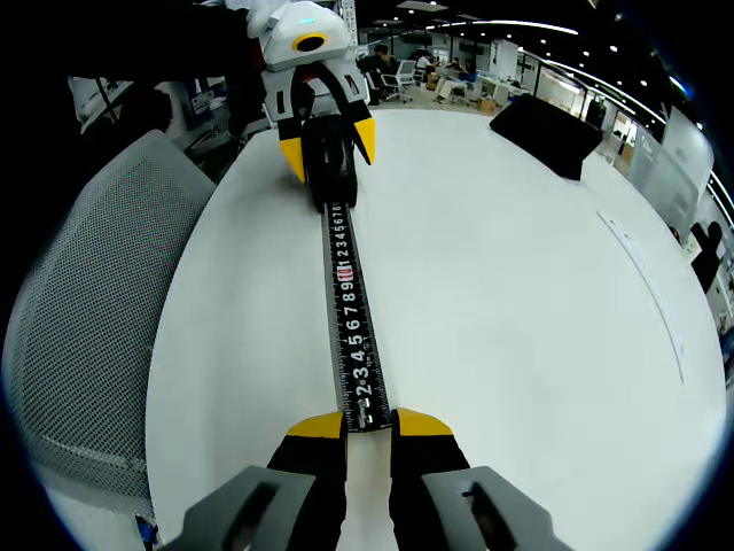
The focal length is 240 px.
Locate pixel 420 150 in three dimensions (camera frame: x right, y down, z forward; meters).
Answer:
(0.075, -0.207, 0.312)

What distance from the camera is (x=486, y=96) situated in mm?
2711

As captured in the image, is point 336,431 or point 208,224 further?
point 208,224

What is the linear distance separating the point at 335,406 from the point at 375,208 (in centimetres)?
17.8

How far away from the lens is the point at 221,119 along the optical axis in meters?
0.780

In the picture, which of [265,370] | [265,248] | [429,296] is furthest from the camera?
[265,248]

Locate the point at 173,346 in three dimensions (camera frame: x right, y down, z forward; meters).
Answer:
(-0.159, 0.045, 0.147)

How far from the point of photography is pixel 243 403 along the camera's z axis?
0.409 ft

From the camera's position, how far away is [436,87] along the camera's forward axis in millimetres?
3000

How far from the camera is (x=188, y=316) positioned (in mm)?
163

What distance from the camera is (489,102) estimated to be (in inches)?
107.10

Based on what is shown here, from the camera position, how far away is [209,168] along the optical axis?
1236 mm

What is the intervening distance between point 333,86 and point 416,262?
0.200 m

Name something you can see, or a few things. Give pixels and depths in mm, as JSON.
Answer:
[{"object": "black tape-measure blade", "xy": [350, 333], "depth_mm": 141}]

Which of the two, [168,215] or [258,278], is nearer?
[258,278]

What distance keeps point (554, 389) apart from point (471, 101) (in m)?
4.611

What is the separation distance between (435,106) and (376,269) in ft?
13.030

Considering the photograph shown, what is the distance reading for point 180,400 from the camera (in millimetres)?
123
